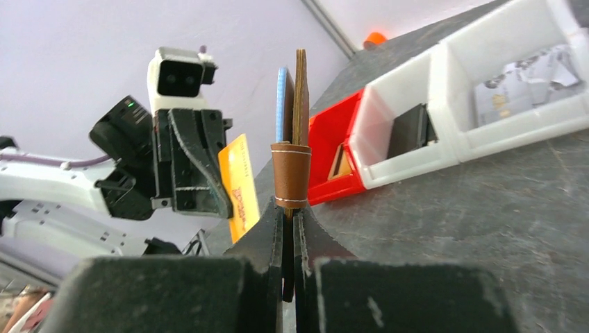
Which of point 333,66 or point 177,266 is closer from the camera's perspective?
point 177,266

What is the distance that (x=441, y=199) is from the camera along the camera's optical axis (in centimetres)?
33.4

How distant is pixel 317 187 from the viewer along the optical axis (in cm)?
46.0

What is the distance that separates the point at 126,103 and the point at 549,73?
1.515ft

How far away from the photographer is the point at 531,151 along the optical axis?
294 millimetres

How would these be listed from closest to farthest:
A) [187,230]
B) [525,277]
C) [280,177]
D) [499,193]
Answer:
[280,177]
[525,277]
[499,193]
[187,230]

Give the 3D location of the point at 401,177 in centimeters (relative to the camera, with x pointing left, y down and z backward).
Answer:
(-13.2, 1.2, -36.2)

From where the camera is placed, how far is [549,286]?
21.7cm

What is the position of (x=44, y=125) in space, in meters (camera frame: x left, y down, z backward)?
(0.571, -0.098, -0.684)

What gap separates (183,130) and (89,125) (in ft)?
1.943

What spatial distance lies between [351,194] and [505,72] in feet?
0.836

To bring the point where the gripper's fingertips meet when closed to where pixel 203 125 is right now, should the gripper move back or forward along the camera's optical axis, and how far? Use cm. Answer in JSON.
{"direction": "forward", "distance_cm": 14.0}

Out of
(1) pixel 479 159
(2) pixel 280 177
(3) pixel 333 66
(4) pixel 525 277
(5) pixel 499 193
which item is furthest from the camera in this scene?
(3) pixel 333 66

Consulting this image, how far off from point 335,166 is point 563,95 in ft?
1.016

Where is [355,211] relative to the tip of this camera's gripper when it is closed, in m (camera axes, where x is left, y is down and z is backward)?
(-0.090, 0.046, -0.279)

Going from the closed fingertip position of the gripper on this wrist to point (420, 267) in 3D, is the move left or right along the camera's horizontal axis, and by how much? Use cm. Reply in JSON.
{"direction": "right", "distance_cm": 1.6}

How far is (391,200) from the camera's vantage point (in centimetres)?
39.0

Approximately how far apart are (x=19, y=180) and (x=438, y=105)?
1.709 feet

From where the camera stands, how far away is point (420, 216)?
1.118 feet

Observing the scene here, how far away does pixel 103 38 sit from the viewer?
0.709 m

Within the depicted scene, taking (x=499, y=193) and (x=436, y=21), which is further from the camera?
(x=436, y=21)

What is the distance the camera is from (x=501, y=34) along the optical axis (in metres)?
0.364

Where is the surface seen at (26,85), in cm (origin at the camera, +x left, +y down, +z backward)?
(59.2, -18.3, -66.3)

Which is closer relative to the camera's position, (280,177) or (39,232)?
(280,177)

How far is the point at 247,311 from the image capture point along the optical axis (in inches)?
1.53

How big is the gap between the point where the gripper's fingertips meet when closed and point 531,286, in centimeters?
20.9

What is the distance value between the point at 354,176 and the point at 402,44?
45.4 cm
